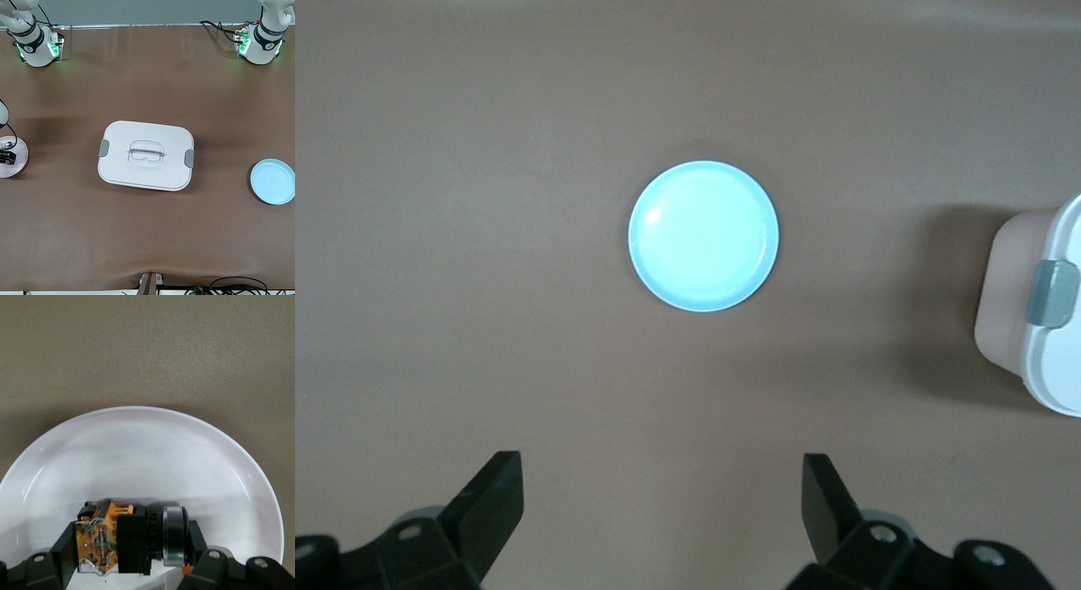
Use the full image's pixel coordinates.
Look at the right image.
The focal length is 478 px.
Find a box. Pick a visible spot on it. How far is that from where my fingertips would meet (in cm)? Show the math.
Where the fingertips would meet: at (662, 480), depth ≈ 16.4 cm
Box: at (1045, 307), depth ≈ 46.3 cm
Ahead = object depth − fingertip depth = 46.3 − 16.4 = 29.9 cm
Right of the fingertips ≈ 35.7 cm
Down from the fingertips ≈ -5.5 cm
Total distance = √(ahead² + right² + down²) = √(29.9² + 35.7² + (-5.5)²) = 46.9 cm
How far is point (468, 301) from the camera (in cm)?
61.9
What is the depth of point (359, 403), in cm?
63.6
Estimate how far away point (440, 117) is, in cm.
59.0
